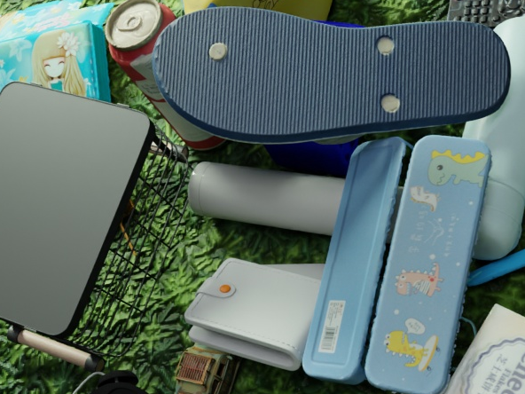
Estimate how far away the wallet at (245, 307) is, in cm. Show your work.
Opposite edges: (198, 289), (312, 318)
Physical size across the line of sight: about 10.5 cm
Size in the image = sqrt((312 - 198)^2 + (318 - 289)^2) = 118 px
Focal length: about 810 px
Distance from the camera = focal length * physical size / size in the image = 810 * 10.5 / 118 = 72.1 cm
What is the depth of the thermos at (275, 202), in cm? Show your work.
Opposite edges: (188, 186), (338, 208)
Physical size across the line of sight: about 14.0 cm
Size in the image = sqrt((338 - 188)^2 + (208 - 186)^2) = 152 px
Distance from the camera = focal length * physical size / size in the image = 810 * 14.0 / 152 = 74.6 cm
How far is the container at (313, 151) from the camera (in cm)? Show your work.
Opposite edges: (361, 26), (294, 171)
Physical size across the line of sight: about 15.0 cm
Size in the image = sqrt((361 - 294)^2 + (171 - 26)^2) = 160 px
Distance from the camera = focal length * physical size / size in the image = 810 * 15.0 / 160 = 75.9 cm
